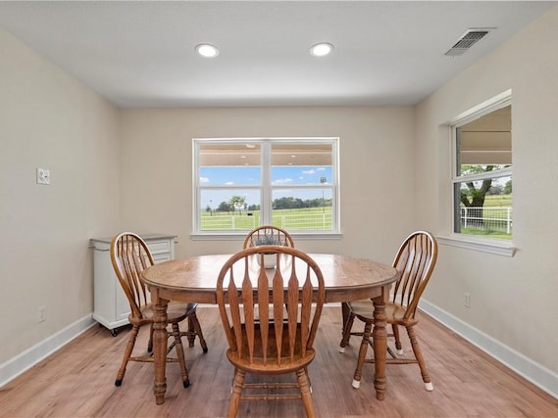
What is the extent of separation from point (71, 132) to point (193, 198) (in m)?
1.37

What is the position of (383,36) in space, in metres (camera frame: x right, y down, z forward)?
(0.74, -1.22, 2.04)

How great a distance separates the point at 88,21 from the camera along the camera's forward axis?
5.84ft

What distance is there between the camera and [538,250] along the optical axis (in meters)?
1.94

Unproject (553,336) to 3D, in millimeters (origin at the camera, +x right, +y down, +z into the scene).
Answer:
(1705, 794, 1839)

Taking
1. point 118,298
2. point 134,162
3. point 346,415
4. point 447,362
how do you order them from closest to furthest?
point 346,415, point 447,362, point 118,298, point 134,162

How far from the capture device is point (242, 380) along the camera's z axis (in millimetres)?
1368

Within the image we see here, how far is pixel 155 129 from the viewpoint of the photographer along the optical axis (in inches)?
131

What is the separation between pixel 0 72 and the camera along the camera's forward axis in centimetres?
182

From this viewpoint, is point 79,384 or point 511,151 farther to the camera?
point 511,151

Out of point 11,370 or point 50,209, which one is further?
point 50,209

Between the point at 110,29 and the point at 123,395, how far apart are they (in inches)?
93.8

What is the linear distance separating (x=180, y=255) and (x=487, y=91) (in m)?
3.37

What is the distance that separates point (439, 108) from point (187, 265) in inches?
114

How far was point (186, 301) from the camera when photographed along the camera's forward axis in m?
1.48

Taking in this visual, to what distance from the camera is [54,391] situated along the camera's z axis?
1.73m

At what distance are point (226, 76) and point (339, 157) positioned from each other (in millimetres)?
1602

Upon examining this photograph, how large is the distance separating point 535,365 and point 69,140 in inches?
156

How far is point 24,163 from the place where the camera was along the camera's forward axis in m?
1.99

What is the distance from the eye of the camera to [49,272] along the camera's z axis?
220cm

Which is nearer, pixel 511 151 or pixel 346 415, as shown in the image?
pixel 346 415

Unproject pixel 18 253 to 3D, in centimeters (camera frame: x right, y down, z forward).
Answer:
(-186, 31, 192)

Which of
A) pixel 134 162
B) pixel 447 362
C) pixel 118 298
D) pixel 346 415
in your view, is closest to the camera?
pixel 346 415
